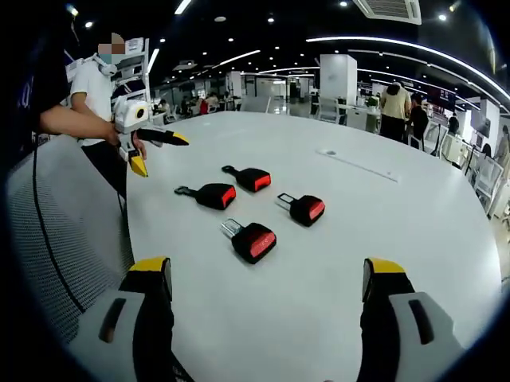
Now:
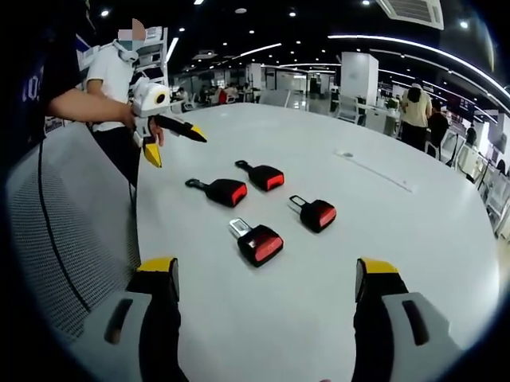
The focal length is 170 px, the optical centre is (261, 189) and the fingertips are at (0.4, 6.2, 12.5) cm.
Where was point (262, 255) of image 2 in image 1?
[256, 251]
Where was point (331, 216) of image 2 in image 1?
[319, 210]
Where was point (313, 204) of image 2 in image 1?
[301, 199]
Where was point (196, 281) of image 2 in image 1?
[192, 282]
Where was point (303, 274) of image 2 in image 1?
[298, 267]
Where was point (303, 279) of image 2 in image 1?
[299, 272]
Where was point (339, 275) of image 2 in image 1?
[335, 265]
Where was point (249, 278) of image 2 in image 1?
[245, 276]
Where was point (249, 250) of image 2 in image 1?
[243, 247]
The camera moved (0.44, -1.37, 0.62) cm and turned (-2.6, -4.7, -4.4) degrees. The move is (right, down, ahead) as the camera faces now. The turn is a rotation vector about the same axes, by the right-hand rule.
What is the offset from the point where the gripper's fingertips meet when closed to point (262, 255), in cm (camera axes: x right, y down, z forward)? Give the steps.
Match in image 1: (256, 251)
Lens distortion: small
Without the rotation = (256, 251) rotated by (2.6, 4.7, 4.4) degrees = (266, 242)
Shift in y = 242 - 255 = -13 px
Pixels from centre = 242 - 189 = 53 px
Depth = (focal length * move down - pixels from centre * move ahead) / shift = (170 * (-1.37) - 53 * 0.62) / (-13) = (-232.9 - 32.86) / (-13) = -265.76 / (-13) = 20.4 cm
Right of the camera ≈ 0.1 cm
Down from the camera ≈ 8.3 cm
From the fingertips = (right, down, depth) - fingertips = (0.1, 8.3, 20.4) - (0.4, 6.2, 12.5) = (-0.3, 2.1, 7.9) cm
Between the fingers? no
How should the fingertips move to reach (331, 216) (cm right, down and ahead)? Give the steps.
Match in image 1: (319, 210)
Lens distortion: small
Without the rotation = (319, 210) rotated by (2.6, 4.7, 4.4) degrees = (333, 208)
Shift in y = 208 - 216 = -8 px, too small to triangulate
Depth ≈ 25.5 cm
Right of the camera ≈ 11.3 cm
Down from the camera ≈ 4.4 cm
From the fingertips = (right, down, depth) - fingertips = (11.3, 4.4, 25.5) - (0.4, 6.2, 12.5) = (10.9, -1.8, 13.0) cm
Between the fingers? no
